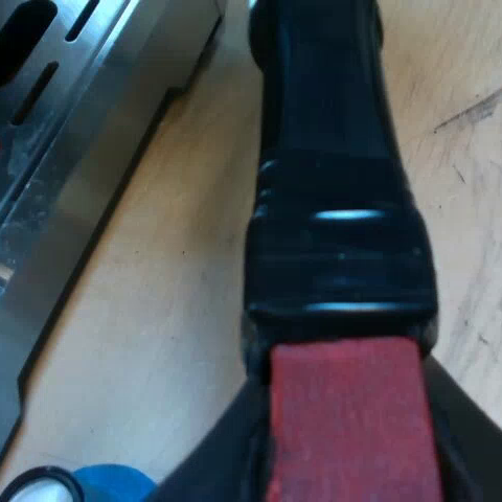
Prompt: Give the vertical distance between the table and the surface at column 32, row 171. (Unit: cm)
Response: Its height is 5.3 cm.

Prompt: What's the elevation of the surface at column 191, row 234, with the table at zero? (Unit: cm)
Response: Its height is 0.0 cm.

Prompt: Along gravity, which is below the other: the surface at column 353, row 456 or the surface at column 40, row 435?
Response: It's the surface at column 40, row 435.

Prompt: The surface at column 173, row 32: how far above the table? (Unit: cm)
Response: Its height is 4.0 cm.

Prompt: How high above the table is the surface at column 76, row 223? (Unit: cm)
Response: Its height is 3.5 cm.

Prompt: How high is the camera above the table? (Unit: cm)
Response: The camera is at 25.1 cm.

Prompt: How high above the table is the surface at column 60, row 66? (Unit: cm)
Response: Its height is 5.6 cm.

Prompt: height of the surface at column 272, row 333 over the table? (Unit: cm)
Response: It's 16.7 cm up.

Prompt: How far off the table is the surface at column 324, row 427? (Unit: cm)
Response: Its height is 16.9 cm.

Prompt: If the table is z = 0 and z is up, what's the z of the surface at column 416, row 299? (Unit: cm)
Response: Its height is 17.0 cm.

